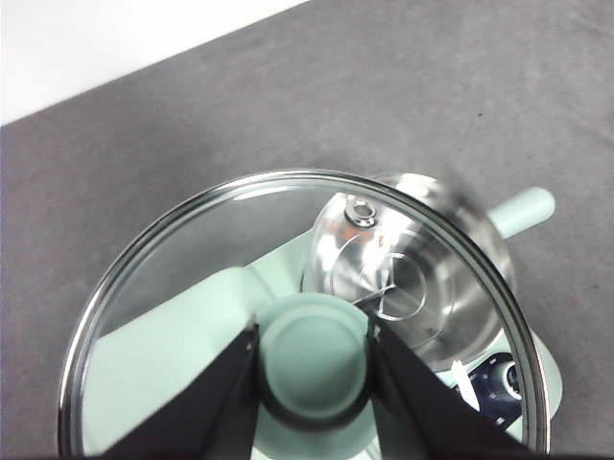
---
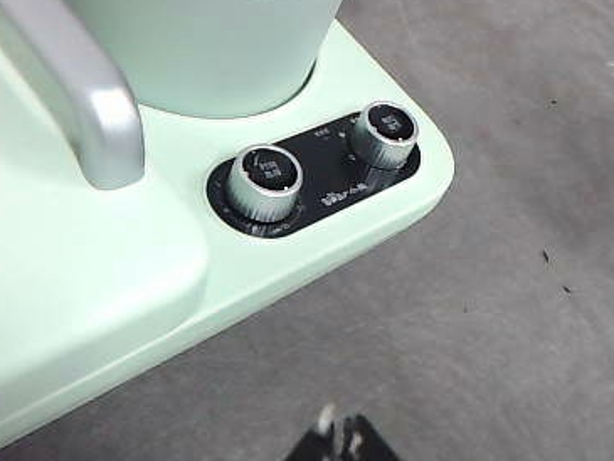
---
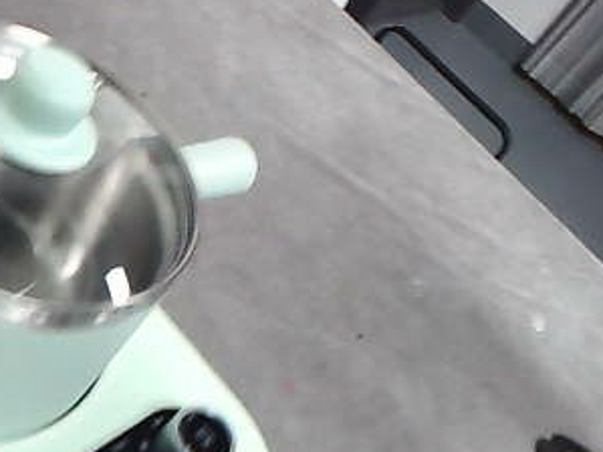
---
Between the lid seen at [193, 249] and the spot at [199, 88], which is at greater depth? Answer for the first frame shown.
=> The spot at [199, 88]
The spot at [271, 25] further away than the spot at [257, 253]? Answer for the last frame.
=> Yes
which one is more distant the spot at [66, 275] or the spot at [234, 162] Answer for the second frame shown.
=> The spot at [234, 162]
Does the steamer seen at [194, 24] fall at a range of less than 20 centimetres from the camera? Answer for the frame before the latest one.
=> No
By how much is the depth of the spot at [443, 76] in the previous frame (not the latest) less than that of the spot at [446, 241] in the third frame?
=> 21.2 centimetres
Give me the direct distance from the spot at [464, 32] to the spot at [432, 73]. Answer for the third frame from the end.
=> 10.0 centimetres
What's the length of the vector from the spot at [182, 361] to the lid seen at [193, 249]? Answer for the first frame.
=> 14.4 centimetres
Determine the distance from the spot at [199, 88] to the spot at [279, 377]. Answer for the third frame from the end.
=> 51.0 centimetres
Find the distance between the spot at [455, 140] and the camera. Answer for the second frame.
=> 53.4 centimetres
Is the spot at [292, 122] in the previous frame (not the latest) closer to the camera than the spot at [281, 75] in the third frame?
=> Yes
